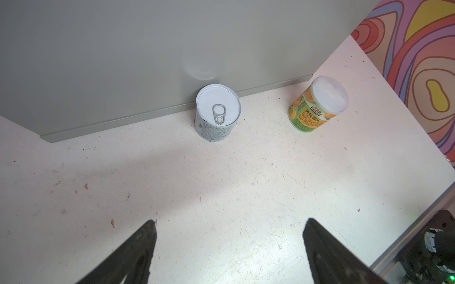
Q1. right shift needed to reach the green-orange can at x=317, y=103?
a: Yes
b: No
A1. a

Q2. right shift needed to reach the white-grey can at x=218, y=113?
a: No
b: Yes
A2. a

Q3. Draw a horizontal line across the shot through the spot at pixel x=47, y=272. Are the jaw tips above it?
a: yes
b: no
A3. a

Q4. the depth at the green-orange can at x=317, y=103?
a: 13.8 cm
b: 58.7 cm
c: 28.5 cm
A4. c

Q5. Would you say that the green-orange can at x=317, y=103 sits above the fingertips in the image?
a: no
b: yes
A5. b

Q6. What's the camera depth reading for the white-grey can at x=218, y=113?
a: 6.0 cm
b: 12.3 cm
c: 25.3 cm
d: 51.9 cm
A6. c

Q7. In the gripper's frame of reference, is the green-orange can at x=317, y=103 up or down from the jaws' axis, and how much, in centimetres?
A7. 1.4 cm up

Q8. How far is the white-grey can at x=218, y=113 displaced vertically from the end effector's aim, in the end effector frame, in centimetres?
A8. 0.9 cm up

